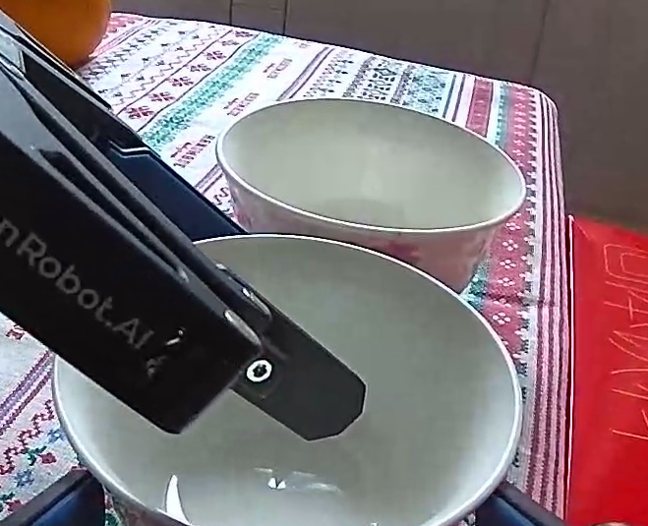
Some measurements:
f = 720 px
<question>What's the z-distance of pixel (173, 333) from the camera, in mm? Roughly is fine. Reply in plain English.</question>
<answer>From the lens, pixel (173, 333) is about 96 mm away.</answer>
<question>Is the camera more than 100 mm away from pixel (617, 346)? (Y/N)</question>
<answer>Y</answer>
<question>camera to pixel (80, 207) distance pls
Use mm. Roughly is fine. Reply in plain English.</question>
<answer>The distance between the lens and pixel (80, 207) is 85 mm.</answer>
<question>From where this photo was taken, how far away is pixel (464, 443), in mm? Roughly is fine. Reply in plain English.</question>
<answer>Pixel (464, 443) is at a depth of 153 mm.</answer>
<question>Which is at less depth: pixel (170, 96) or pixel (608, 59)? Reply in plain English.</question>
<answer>Of pixel (170, 96) and pixel (608, 59), the shallower in depth is pixel (170, 96).</answer>
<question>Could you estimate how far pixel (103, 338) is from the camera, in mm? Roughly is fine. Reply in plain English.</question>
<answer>Pixel (103, 338) sits 93 mm from the camera.</answer>
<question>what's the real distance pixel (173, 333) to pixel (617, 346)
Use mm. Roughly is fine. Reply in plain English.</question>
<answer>From pixel (173, 333) to pixel (617, 346) it is 237 mm.</answer>
